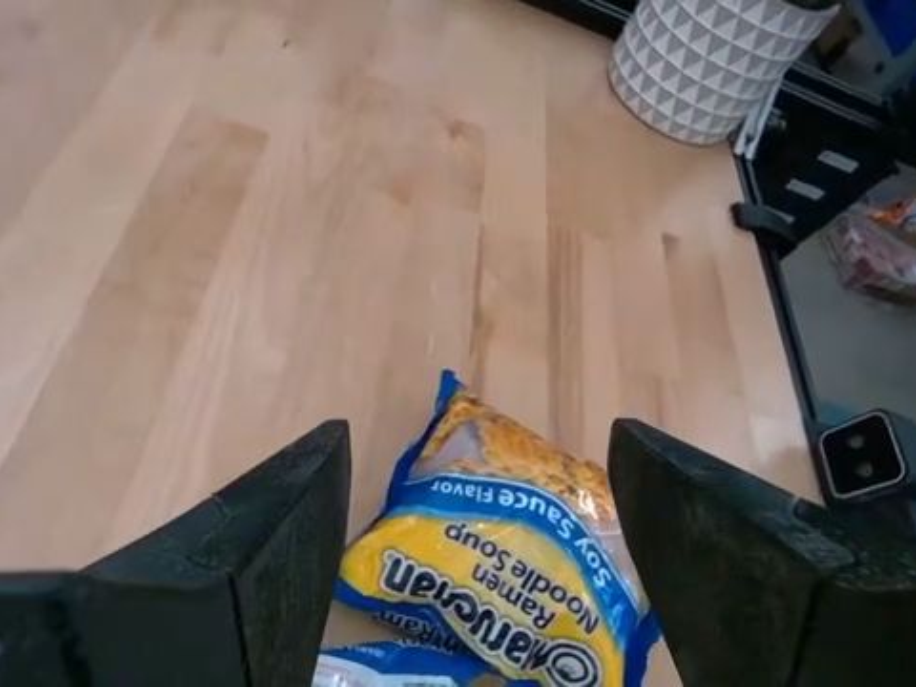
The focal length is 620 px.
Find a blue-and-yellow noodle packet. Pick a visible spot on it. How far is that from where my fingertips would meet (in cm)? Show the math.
Where the fingertips would meet: pixel (486, 457), depth: about 11.0 cm
Blue-and-yellow noodle packet: pixel (489, 562), depth: about 23.2 cm
Ahead = object depth - fingertip depth = 23.2 - 11.0 = 12.2 cm
Right of the fingertips: about 1.3 cm
Down from the fingertips: about 6.1 cm
Total distance = sqrt(ahead^2 + right^2 + down^2) = sqrt(12.2^2 + 1.3^2 + 6.1^2) = 13.7 cm
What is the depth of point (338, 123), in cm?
39.9
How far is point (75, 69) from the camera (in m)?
0.35
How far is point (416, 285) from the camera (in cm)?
34.8
